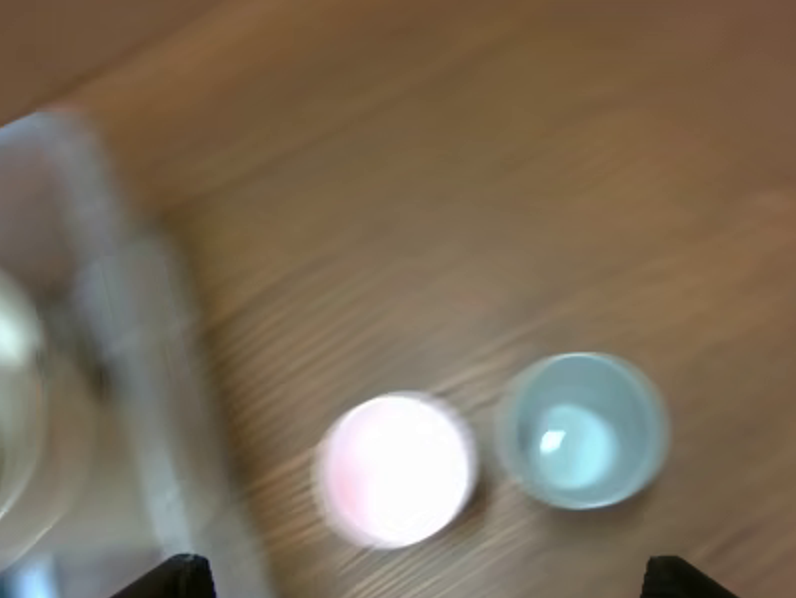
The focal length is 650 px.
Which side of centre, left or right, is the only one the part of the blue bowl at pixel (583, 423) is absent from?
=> left
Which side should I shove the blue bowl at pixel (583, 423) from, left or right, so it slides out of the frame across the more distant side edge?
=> right
